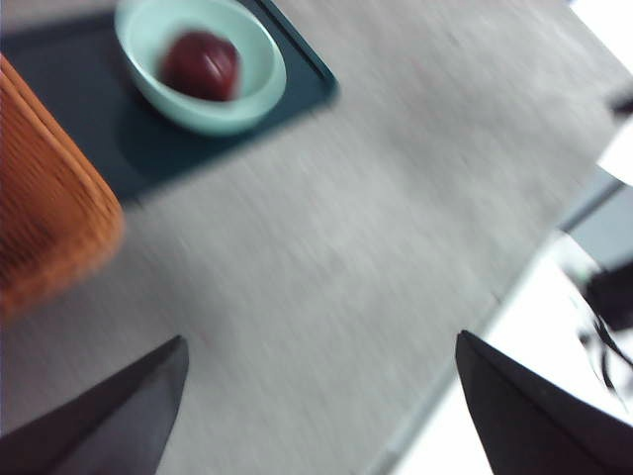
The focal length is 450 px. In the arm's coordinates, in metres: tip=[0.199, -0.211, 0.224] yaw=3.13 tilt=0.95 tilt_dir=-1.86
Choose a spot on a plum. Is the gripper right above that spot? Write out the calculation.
Plum: pixel (200, 66)
Where the gripper would land: (210, 440)
Offset right in the picture ≈ -0.051 m
Offset up in the picture ≈ 0.257 m
Picture right, in the arm's axes = (cos(yaw), sin(yaw)) = (cos(3.13), sin(3.13)) = (-1.000, 0.012)
Picture up, in the arm's axes = (-sin(yaw), cos(yaw)) = (-0.012, -1.000)
Move = offset right * picture right + offset up * picture up = -0.051 * (-1.000, 0.012) + 0.257 * (-0.012, -1.000) = (0.048, -0.258) m
New position = tip + move = (0.199, -0.211) + (0.048, -0.258) = (0.247, -0.469) m
Distance to move = sqrt(0.048^2 + (-0.258)^2) = 0.262 m
Lined up (within 0.02 m)? 0.262 >= 0.02, so no
